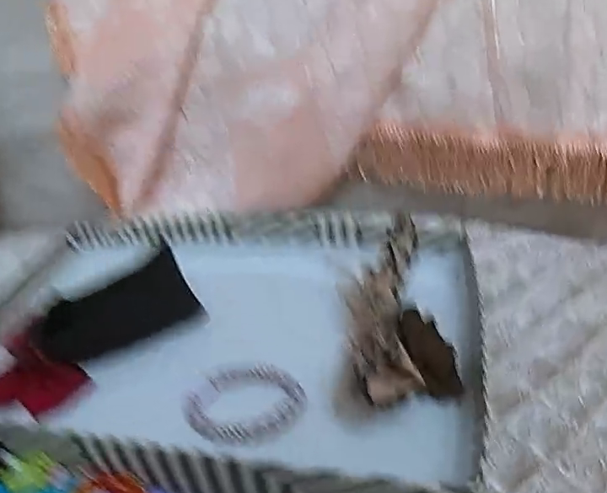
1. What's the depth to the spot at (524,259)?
40.3 centimeters
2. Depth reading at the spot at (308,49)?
43.7 centimeters
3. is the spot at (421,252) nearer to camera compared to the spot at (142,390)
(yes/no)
no
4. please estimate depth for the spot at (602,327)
31.9 centimeters
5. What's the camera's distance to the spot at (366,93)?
42.8 centimeters
